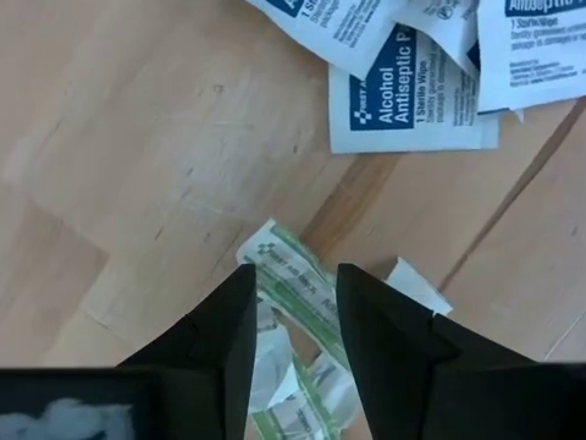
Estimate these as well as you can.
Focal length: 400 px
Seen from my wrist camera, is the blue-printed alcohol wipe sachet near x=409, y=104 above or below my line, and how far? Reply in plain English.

Just 46 millimeters up.

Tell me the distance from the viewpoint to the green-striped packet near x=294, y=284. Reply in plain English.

Approximately 119 millimeters.

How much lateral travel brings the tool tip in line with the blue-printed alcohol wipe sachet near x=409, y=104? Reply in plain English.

It's 30 millimeters to the right.

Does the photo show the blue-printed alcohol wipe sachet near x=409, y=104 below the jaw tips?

No.

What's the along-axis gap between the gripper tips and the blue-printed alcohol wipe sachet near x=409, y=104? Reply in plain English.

23 millimeters.

